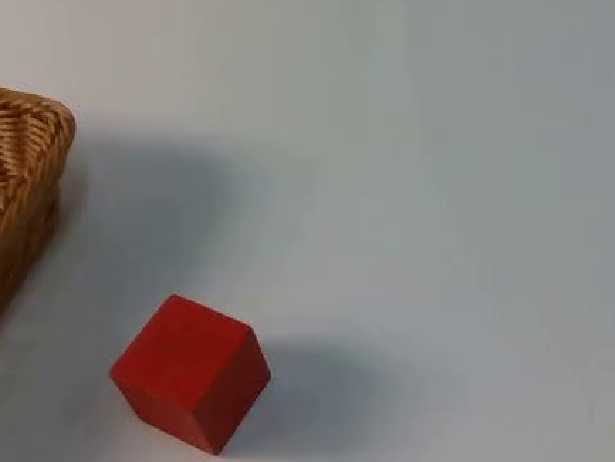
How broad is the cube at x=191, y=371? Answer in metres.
around 0.065 metres
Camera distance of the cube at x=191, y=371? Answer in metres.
around 0.393 metres
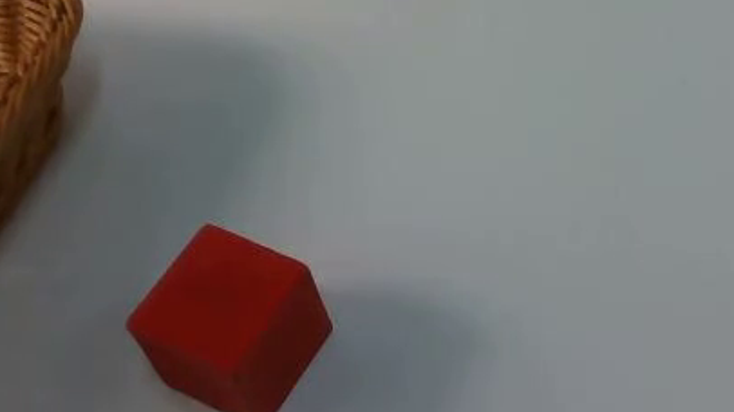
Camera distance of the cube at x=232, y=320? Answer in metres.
around 0.394 metres
